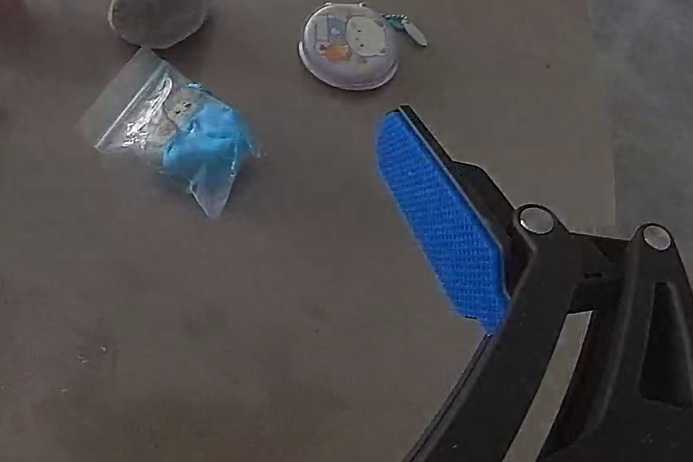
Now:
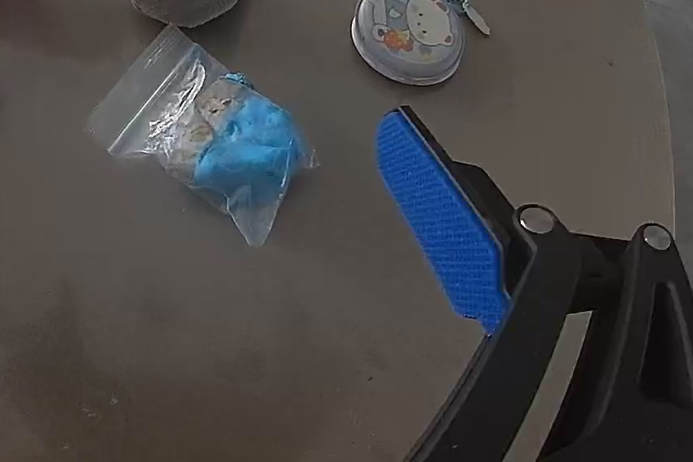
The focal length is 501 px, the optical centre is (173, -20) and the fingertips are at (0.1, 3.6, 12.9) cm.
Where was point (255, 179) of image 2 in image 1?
[209, 164]
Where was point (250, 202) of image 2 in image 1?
[208, 183]
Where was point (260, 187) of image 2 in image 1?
[214, 170]
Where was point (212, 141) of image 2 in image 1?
[176, 135]
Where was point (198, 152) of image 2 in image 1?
[165, 143]
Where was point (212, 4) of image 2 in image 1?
[179, 29]
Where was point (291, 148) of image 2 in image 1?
[240, 138]
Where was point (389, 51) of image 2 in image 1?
[329, 62]
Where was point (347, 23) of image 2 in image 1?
[295, 40]
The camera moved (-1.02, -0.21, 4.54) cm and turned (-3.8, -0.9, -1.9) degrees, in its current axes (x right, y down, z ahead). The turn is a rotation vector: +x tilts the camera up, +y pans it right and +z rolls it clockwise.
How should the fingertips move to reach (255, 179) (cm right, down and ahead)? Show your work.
Same point in image 1: (209, 164)
Lens distortion: large, but it mostly cancels out here
Corrected for the turn = (209, 164) rotated by (3.8, 0.9, 1.9) degrees = (211, 129)
Shift in y = 129 - 179 = -50 px
Pixels from centre = 129 - (-20) = 149 px
Depth = (focal length * move down - pixels from centre * move ahead) / shift = (501 * (-0.21) - 149 * 4.54) / (-50) = (-105.21 - 676.46) / (-50) = -781.67 / (-50) = 15.6 cm
Right of the camera ~ 2.7 cm
Down from the camera ~ 6.7 cm
From the fingertips = (right, down, depth) - fingertips = (2.7, 6.7, 15.6) - (0.1, 3.6, 12.9) = (2.6, 3.1, 2.7) cm
Between the fingers? no
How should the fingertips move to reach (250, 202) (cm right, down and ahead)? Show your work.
Same point in image 1: (208, 183)
Lens distortion: large, but it mostly cancels out here
Corrected for the turn = (208, 183) rotated by (3.8, 0.9, 1.9) degrees = (209, 147)
Shift in y = 147 - 202 = -55 px
Pixels from centre = 147 - (-20) = 167 px
Depth = (focal length * move down - pixels from centre * move ahead) / shift = (501 * (-0.21) - 167 * 4.54) / (-55) = (-105.21 - 758.18) / (-55) = -863.39 / (-55) = 15.7 cm
Right of the camera ~ 2.7 cm
Down from the camera ~ 7.6 cm
From the fingertips = (right, down, depth) - fingertips = (2.7, 7.6, 15.7) - (0.1, 3.6, 12.9) = (2.6, 4.0, 2.8) cm
Between the fingers? no
